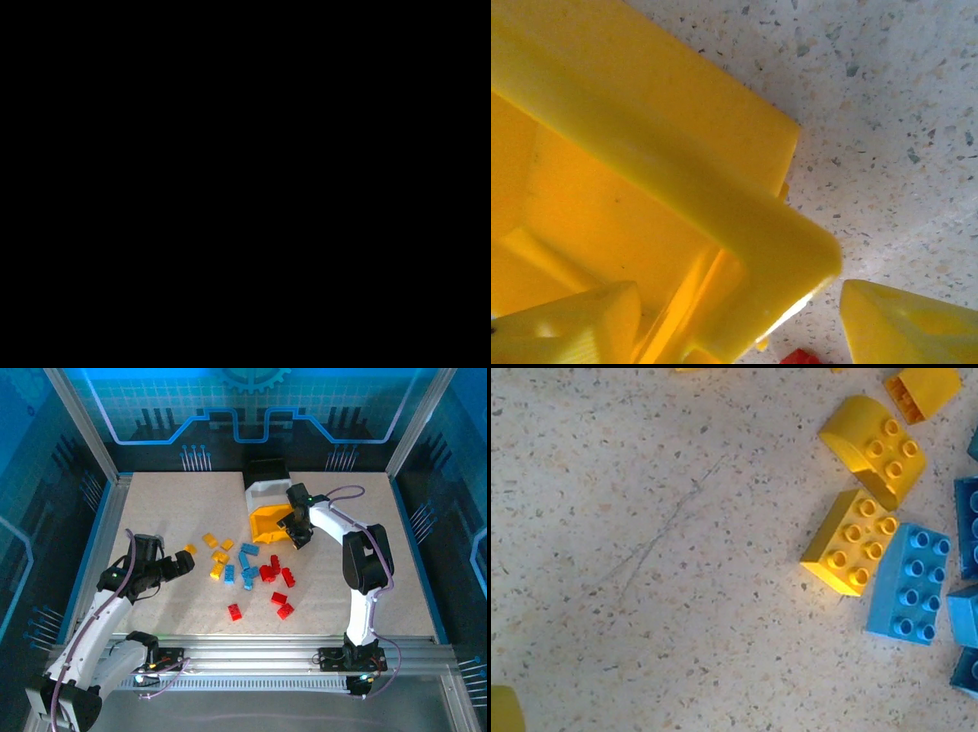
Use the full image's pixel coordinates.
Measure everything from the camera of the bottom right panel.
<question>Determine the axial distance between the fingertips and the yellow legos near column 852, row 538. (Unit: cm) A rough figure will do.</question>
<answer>About 16 cm, forward only.</answer>
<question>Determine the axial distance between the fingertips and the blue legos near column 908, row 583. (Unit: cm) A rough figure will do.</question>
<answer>About 17 cm, forward only.</answer>
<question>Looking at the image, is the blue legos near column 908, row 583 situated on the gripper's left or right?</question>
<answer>Should be right.</answer>
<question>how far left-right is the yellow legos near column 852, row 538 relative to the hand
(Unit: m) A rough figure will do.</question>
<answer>0.04 m right, more or less.</answer>
